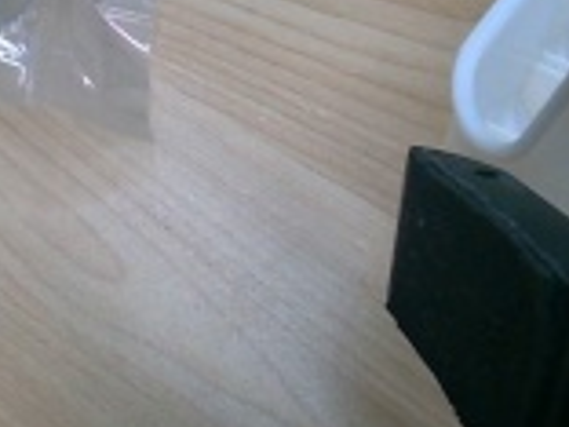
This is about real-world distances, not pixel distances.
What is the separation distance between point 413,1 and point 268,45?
42mm

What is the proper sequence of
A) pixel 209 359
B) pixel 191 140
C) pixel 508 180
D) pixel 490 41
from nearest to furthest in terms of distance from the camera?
1. pixel 508 180
2. pixel 490 41
3. pixel 209 359
4. pixel 191 140

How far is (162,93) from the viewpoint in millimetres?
189

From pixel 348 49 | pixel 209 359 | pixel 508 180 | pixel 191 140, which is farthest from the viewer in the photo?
pixel 348 49

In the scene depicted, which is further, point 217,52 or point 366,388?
point 217,52

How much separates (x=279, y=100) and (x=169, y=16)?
3.9cm

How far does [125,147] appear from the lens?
179 mm

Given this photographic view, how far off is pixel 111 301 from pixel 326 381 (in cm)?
4.4

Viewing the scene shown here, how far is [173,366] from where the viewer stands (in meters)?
0.15

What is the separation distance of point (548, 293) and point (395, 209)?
0.332 ft

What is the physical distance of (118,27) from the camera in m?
0.20

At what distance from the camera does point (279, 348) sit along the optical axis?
15.8 centimetres

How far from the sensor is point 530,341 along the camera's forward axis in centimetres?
8.0

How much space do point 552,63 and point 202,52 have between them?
7.8cm

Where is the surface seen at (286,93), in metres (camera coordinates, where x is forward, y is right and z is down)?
(0.193, 0.000, -0.029)

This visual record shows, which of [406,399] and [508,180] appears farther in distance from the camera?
[406,399]

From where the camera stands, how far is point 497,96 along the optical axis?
151mm

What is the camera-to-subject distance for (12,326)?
153mm

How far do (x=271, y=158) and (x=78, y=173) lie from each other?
4.4 centimetres

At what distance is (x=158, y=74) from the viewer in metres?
0.19

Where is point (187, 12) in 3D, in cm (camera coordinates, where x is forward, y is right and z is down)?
(20.5, -2.5, -5.3)

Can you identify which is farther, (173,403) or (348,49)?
(348,49)

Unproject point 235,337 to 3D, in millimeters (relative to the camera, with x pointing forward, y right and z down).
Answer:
(158, -10, 24)
